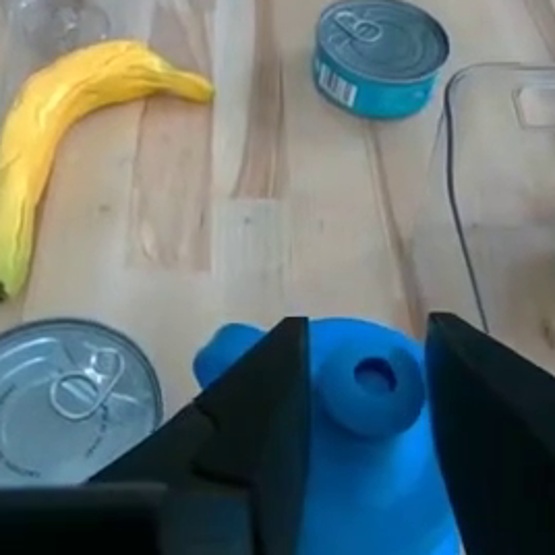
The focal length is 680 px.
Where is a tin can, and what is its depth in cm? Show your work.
Pixel: (384, 42)
Edges: (315, 42), (435, 72)
Size in pixels = √((435 − 315)² + (72 − 42)²) = 124 px
Real size ≈ 7.6 cm
Distance = focal length × real size / size in pixels = 680 × 7.6 / 124 = 41.7 cm
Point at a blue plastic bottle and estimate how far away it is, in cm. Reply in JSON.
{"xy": [377, 545], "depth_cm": 10.7}
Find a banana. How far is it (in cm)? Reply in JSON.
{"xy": [110, 73], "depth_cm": 38.0}
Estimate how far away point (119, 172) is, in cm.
37.1
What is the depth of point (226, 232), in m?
0.36
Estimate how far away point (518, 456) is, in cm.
7.0
